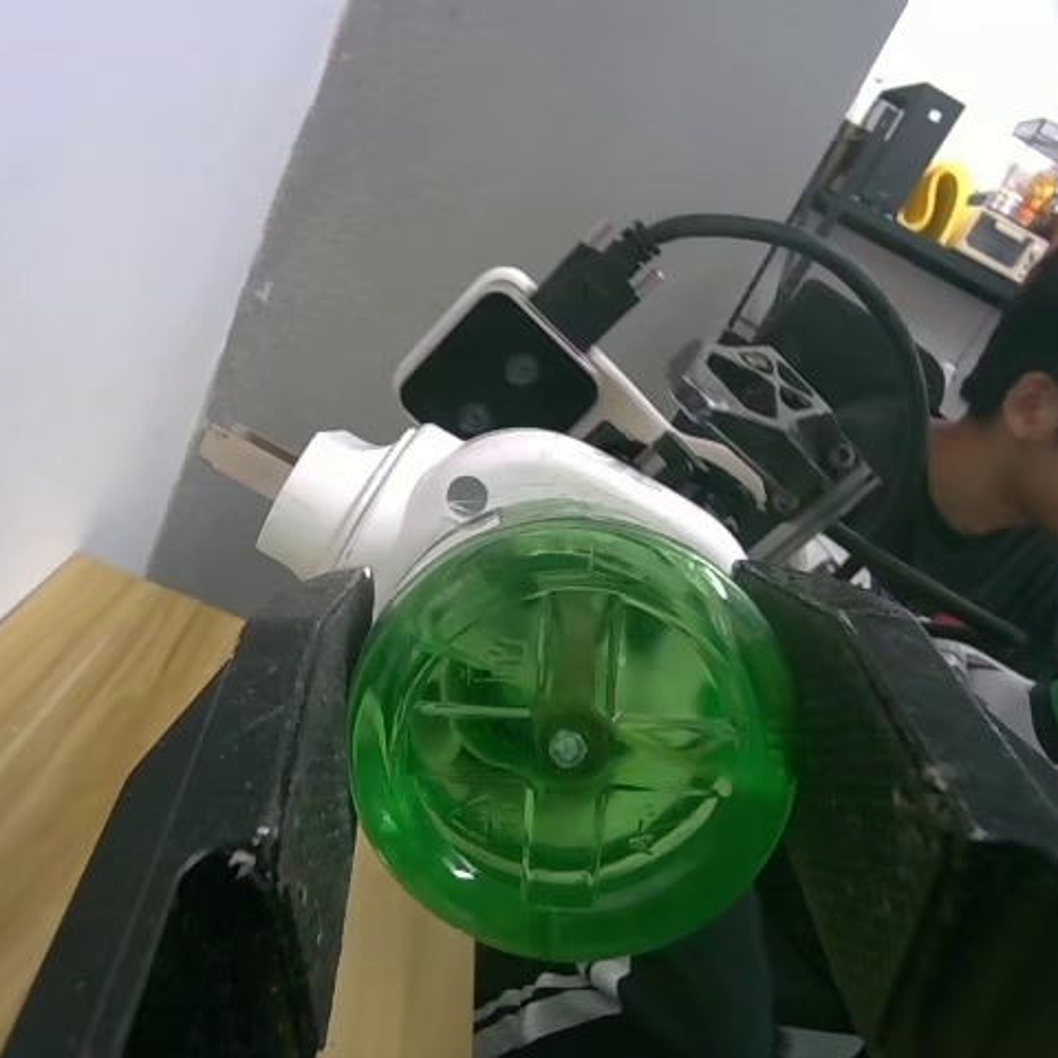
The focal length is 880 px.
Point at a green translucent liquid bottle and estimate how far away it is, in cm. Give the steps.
Location: (569, 706)
Opposite edges: (571, 516), (571, 959)
Size in the image = 959 - 516 = 443 px
Physical size ≈ 4.2 cm
Depth = focal length * physical size / size in the image = 880 * 4.2 / 443 = 8.3 cm
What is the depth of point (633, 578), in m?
0.085
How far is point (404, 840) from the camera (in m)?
0.086
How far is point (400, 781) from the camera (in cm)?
8.6
